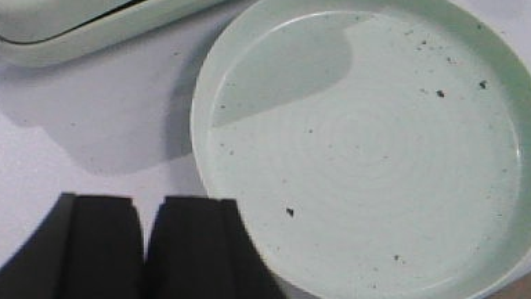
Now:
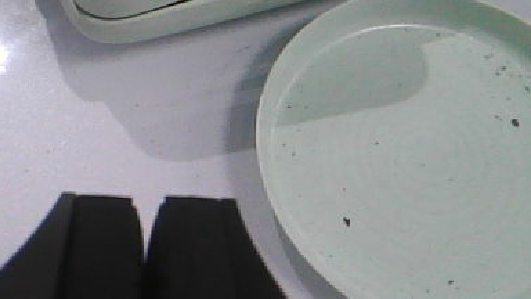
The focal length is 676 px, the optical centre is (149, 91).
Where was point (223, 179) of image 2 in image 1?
[166, 186]
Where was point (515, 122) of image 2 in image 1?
[440, 93]
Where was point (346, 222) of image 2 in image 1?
[290, 212]
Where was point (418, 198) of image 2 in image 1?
[356, 179]
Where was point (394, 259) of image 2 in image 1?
[340, 242]
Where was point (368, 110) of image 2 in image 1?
[299, 99]
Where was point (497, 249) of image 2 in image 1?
[437, 219]
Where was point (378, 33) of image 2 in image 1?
[300, 24]
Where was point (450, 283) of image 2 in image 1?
[396, 258]
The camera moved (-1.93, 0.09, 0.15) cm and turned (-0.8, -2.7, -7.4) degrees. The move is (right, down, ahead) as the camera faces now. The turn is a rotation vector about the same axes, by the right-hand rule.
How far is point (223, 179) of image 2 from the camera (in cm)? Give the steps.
In image 1: (166, 186)
Lens distortion: small
Without the rotation = (166, 186) rotated by (0.8, 2.7, 7.4) degrees = (186, 180)
Shift in x = 186 - 223 = -37 px
Pixels from centre = 186 - 149 = 37 px
Depth = (focal length × move right - pixels from centre × move ahead) / shift = (676 × (-1.93) - 37 × 0.15) / (-37) = (-1304.68 - 5.55) / (-37) = -1310.23 / (-37) = 35.4 cm
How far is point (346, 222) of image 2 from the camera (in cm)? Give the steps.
In image 1: (290, 212)
Lens distortion: small
Without the rotation = (290, 212) rotated by (0.8, 2.7, 7.4) degrees = (307, 223)
Shift in x = 307 - 346 = -39 px
Pixels from centre = 307 - 149 = 158 px
Depth = (focal length × move right - pixels from centre × move ahead) / shift = (676 × (-1.93) - 158 × 0.15) / (-39) = (-1304.68 - 23.7) / (-39) = -1328.38 / (-39) = 34.1 cm
